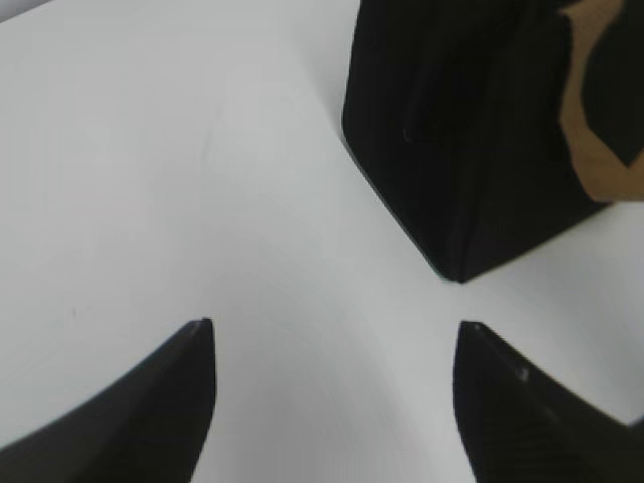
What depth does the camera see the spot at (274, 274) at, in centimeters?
approx. 33.9 cm
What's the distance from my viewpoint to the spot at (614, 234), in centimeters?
approx. 33.6 cm
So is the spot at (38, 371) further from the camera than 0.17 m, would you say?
yes
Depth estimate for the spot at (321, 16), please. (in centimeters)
approx. 42.5 cm
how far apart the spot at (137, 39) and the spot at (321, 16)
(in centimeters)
approx. 16.1 cm
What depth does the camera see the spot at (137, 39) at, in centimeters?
approx. 43.3 cm
